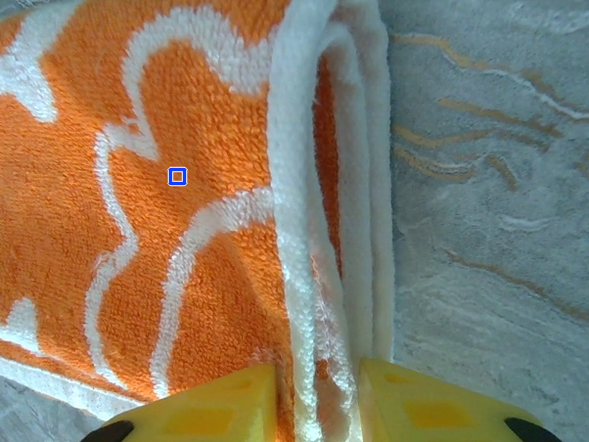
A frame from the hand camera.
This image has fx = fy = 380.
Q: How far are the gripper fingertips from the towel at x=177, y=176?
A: about 6 cm
